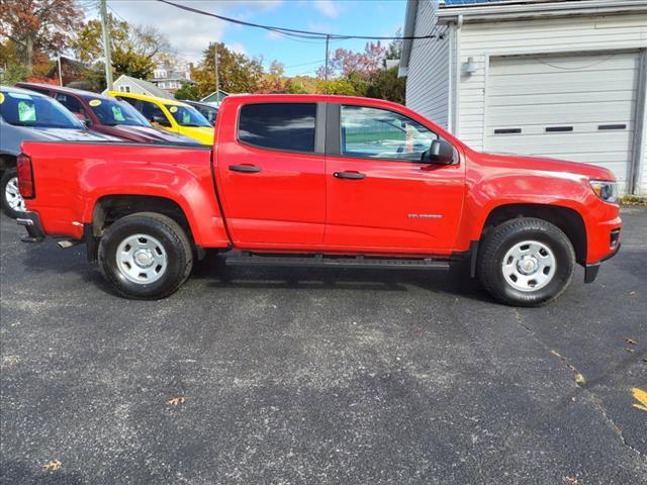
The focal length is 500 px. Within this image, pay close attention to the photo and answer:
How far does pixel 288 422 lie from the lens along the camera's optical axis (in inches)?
111

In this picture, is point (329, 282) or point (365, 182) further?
point (329, 282)

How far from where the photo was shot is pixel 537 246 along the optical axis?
14.6 ft

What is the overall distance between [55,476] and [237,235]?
2.56m

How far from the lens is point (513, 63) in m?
9.84

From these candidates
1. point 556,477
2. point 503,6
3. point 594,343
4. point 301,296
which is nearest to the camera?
point 556,477

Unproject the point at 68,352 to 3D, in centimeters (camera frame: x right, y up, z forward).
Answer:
(-188, -81, 371)

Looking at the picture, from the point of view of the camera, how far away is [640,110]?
9523mm

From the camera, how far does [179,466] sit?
2.47 metres

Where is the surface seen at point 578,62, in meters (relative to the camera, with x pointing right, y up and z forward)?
(4.91, 3.47, 9.67)

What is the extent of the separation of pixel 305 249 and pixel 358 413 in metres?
2.03

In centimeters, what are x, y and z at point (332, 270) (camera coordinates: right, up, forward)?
(10, -32, 571)

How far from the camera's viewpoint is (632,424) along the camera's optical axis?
2.77 meters

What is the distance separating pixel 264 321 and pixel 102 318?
140cm

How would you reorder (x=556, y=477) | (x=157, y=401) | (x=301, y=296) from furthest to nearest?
1. (x=301, y=296)
2. (x=157, y=401)
3. (x=556, y=477)

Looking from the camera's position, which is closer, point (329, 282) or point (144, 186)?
point (144, 186)

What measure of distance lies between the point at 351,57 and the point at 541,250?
6208cm

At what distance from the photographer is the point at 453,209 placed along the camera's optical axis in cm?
444

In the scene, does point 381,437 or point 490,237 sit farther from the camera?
point 490,237

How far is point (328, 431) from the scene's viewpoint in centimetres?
274

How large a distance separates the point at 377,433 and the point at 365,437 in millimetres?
72

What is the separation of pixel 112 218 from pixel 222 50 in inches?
2510

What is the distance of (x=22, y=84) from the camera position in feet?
33.7
